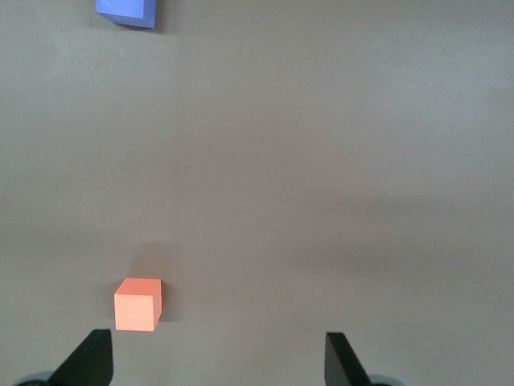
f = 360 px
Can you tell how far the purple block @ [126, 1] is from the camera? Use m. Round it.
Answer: 0.45 metres
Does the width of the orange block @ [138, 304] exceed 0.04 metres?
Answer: yes
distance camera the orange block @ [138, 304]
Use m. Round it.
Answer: 0.56 metres
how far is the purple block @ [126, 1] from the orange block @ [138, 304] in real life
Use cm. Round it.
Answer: 42 centimetres
